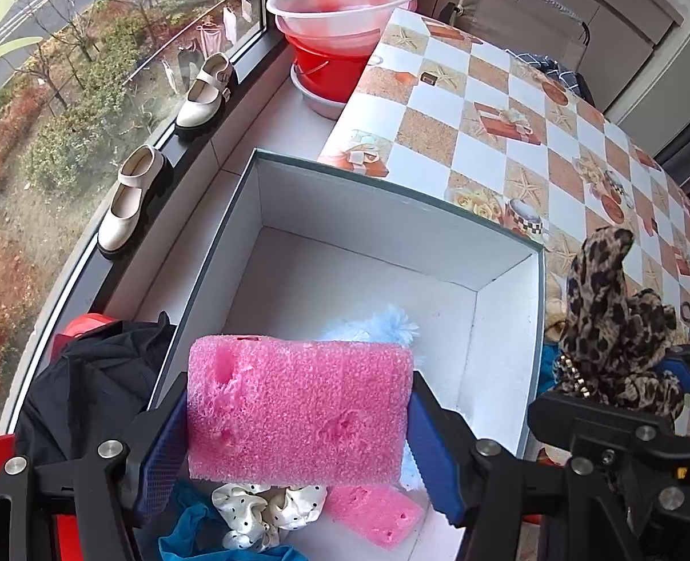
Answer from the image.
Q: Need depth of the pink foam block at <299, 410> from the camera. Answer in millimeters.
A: 98
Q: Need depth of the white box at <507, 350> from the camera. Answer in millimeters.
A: 224
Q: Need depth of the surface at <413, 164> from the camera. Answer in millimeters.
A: 339
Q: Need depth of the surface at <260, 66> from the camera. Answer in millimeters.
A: 873
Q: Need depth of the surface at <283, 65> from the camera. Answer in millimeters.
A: 986
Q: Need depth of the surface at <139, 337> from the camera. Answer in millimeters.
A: 421
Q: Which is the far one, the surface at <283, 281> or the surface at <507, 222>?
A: surface at <507, 222>
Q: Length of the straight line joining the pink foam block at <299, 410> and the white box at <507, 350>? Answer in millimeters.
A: 180
